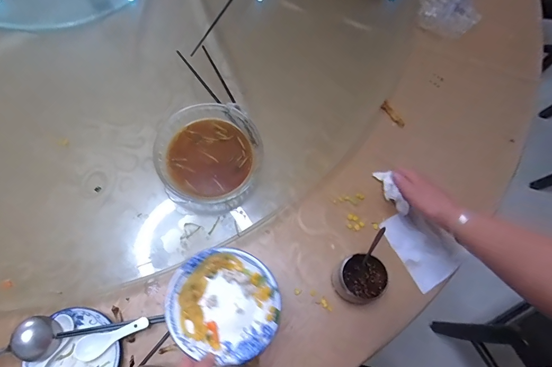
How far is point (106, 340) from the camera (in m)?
0.535
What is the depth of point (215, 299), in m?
0.438
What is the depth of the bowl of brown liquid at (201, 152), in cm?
61.6
